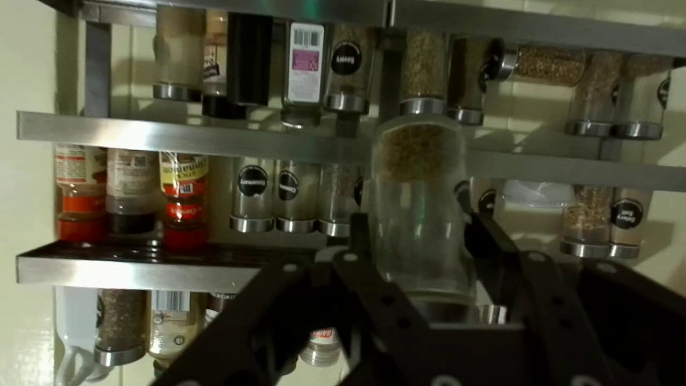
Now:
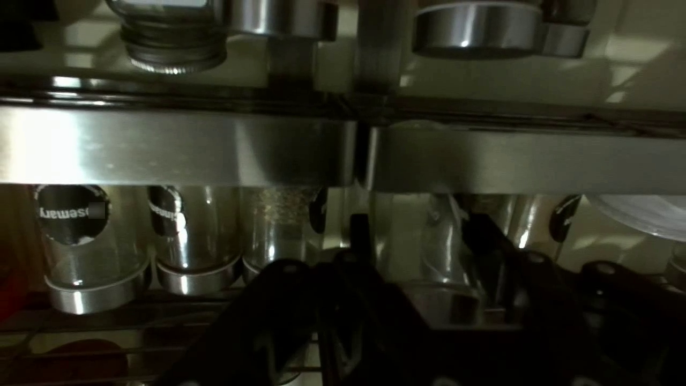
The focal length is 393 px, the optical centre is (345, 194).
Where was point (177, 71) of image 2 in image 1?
[300, 127]
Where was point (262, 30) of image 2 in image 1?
[341, 108]
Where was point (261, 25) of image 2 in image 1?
[341, 106]
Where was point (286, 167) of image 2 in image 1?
[347, 157]
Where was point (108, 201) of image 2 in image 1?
[267, 179]
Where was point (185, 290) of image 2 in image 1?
[290, 229]
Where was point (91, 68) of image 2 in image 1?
[257, 129]
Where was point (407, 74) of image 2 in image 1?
hidden
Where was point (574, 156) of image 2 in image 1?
[469, 159]
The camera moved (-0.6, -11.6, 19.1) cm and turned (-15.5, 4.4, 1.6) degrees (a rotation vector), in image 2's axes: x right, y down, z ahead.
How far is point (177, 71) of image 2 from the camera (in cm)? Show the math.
In image 1: (300, 127)
Lens distortion: small
Without the rotation = (300, 127) rotated by (15.5, -4.4, -1.6) degrees = (260, 9)
Shift in x = 260 - 177 = 83 px
Pixels from centre = 260 - 345 = -85 px
Depth = (focal length * move right - pixels from centre * move ahead) / shift = (393 * (-0.6) - (-85) * 19.1) / 83 = (-235.8 - (-1623.5)) / 83 = 1387.7 / 83 = 16.7 cm
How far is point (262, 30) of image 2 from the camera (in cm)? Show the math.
In image 1: (341, 108)
Lens distortion: small
Without the rotation = (341, 108) rotated by (15.5, -4.4, -1.6) degrees = (304, -14)
Shift in y = -14 - 30 = -44 px
Pixels from centre = -14 - 194 = -208 px
Depth = (focal length * move down - pixels from centre * move ahead) / shift = (393 * (-11.6) - (-208) * 19.1) / (-44) = (-4558.8 - (-3972.8)) / (-44) = -586 / (-44) = 13.3 cm
